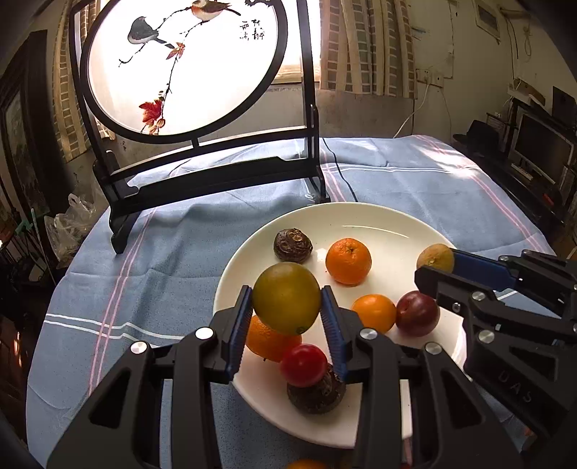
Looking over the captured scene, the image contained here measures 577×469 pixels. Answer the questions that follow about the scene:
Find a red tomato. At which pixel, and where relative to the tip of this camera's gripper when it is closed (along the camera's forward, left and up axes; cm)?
(304, 364), offset (-1.1, -1.2, -4.3)

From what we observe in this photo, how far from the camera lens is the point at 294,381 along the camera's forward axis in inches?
4.64

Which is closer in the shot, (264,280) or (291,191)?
(264,280)

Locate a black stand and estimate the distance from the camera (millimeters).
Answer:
(188,69), 208 millimeters

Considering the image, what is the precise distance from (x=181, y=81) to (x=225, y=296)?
0.274 m

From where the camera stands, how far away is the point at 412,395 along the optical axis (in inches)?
2.25

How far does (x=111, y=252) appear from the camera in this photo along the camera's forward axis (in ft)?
0.944

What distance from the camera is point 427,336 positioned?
15.8 centimetres

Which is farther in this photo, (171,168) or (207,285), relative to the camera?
(171,168)

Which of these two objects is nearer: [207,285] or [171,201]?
[207,285]

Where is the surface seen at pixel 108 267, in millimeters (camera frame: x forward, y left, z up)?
(262, 274, -47)

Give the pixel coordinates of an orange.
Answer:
[307, 464]

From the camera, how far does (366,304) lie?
0.162m

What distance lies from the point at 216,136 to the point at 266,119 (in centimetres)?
24.4

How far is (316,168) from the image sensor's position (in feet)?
0.998

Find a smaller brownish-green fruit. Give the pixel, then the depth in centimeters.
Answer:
(435,257), 11.4 centimeters

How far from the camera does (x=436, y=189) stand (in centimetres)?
33.7

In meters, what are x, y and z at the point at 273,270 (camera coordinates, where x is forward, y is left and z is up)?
(0.113, 0.006, -0.017)

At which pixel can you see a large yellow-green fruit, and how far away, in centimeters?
(287, 298), 10.3 centimeters

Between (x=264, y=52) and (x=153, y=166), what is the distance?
232 millimetres

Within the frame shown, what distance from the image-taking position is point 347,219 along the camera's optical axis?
26.4 centimetres

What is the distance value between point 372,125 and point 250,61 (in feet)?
2.933

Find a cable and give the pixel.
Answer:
[342,176]
